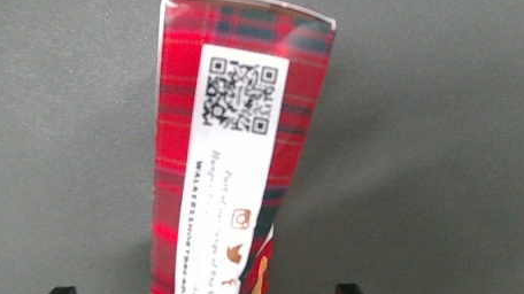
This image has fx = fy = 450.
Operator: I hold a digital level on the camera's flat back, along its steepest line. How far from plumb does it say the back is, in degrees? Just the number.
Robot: 80
